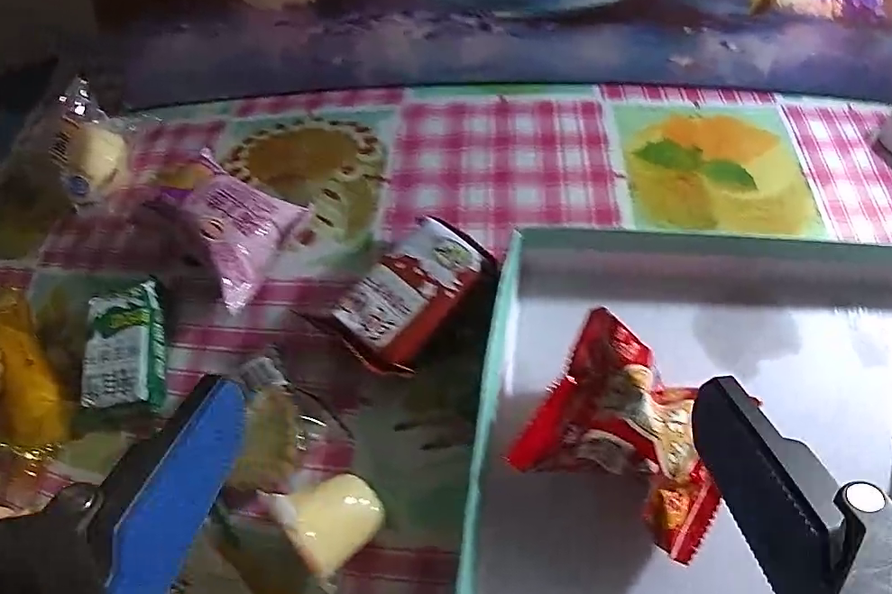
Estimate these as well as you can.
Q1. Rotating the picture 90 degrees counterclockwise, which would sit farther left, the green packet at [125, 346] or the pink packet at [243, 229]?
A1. The pink packet

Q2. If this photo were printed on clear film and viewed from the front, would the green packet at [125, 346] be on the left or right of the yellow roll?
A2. Left

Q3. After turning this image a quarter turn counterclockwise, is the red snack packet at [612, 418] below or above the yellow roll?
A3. Above

